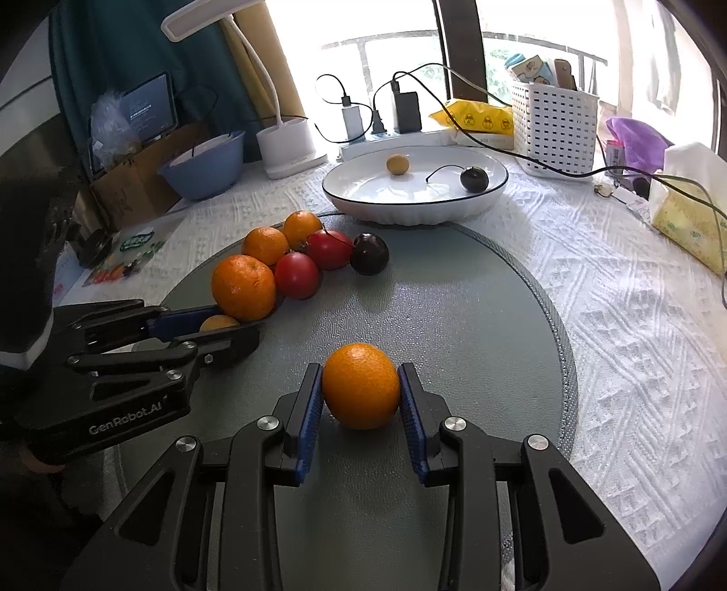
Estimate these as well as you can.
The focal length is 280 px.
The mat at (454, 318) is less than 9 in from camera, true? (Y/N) Y.
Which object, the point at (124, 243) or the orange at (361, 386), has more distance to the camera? The point at (124, 243).
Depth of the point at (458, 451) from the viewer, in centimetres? 6.8 cm.
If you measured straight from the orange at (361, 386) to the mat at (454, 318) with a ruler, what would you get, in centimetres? 7.5 cm.
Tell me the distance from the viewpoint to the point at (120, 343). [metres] 0.121 m.
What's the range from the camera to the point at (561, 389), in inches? 4.1 in.
